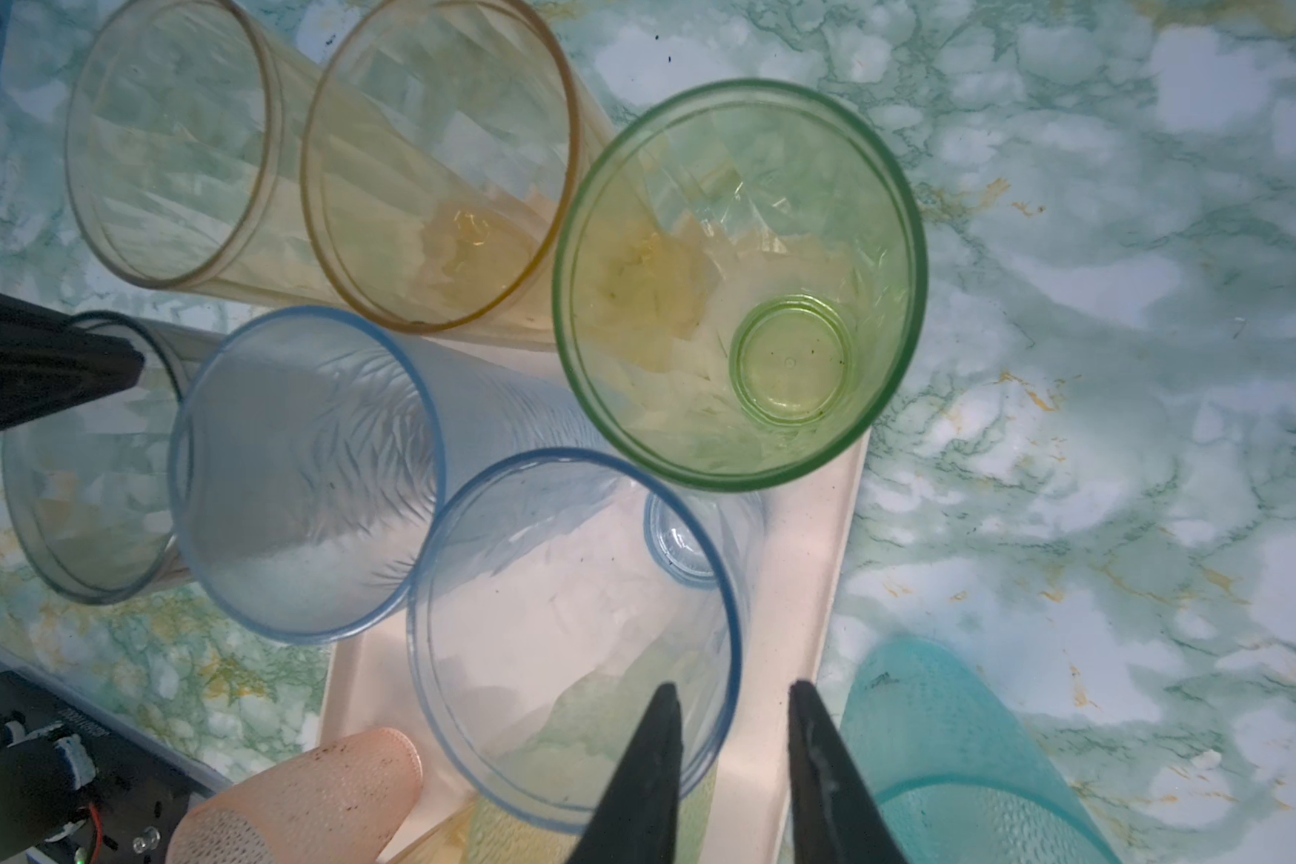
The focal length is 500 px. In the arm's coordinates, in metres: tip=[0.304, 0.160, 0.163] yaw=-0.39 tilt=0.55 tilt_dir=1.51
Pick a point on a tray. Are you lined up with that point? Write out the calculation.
Tray: at (813, 504)
Where the gripper would land: (733, 682)
Offset right in the picture: about 0.016 m
Offset up in the picture: about 0.025 m
Picture right, in the arm's axes = (cos(yaw), sin(yaw)) = (cos(-0.39), sin(-0.39)) = (0.925, -0.380)
Picture up, in the arm's axes = (-sin(yaw), cos(yaw)) = (0.380, 0.925)
Move = offset right * picture right + offset up * picture up = 0.016 * (0.925, -0.380) + 0.025 * (0.380, 0.925) = (0.024, 0.017) m
Goal = tip + move = (0.304, 0.160) + (0.024, 0.017) = (0.328, 0.177) m
Distance to move = sqrt(0.024^2 + 0.017^2) = 0.029 m
Lined up (within 0.02 m)? 0.029 >= 0.02, so no
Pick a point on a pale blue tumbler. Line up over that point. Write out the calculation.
Pale blue tumbler: at (981, 810)
Where the gripper would land: (733, 682)
Offset right in the picture: about 0.057 m
Offset up in the picture: about -0.035 m
Picture right, in the arm's axes = (cos(yaw), sin(yaw)) = (cos(-0.39), sin(-0.39)) = (0.925, -0.380)
Picture up, in the arm's axes = (-sin(yaw), cos(yaw)) = (0.380, 0.925)
Move = offset right * picture right + offset up * picture up = 0.057 * (0.925, -0.380) + (-0.035) * (0.380, 0.925) = (0.039, -0.054) m
Goal = tip + move = (0.304, 0.160) + (0.039, -0.054) = (0.343, 0.106) m
Distance to move = sqrt(0.039^2 + (-0.054)^2) = 0.067 m
Lined up before moving (within 0.02 m)? 0.067 >= 0.02, so no
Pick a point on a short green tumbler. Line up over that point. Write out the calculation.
Short green tumbler: at (763, 340)
Where the gripper would land: (733, 682)
Offset right in the picture: about -0.008 m (measured parallel to the ground, though from here the point appears right of the landing spot)
Offset up in the picture: about 0.099 m
Picture right, in the arm's axes = (cos(yaw), sin(yaw)) = (cos(-0.39), sin(-0.39)) = (0.925, -0.380)
Picture up, in the arm's axes = (-sin(yaw), cos(yaw)) = (0.380, 0.925)
Move = offset right * picture right + offset up * picture up = -0.008 * (0.925, -0.380) + 0.099 * (0.380, 0.925) = (0.030, 0.095) m
Goal = tip + move = (0.304, 0.160) + (0.030, 0.095) = (0.334, 0.255) m
Distance to move = sqrt(0.030^2 + 0.095^2) = 0.100 m
Lined up before moving (within 0.02 m)? 0.100 >= 0.02, so no
